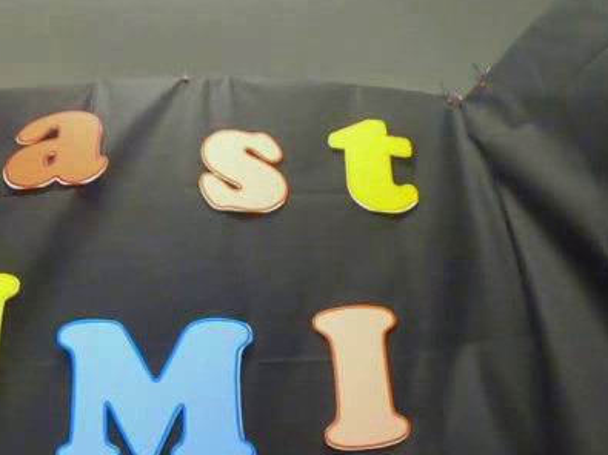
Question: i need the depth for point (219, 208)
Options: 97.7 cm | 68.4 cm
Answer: 97.7 cm

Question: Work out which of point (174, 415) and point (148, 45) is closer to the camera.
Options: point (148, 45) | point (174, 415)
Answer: point (174, 415)

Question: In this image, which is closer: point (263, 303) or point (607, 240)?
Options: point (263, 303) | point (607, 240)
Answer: point (607, 240)

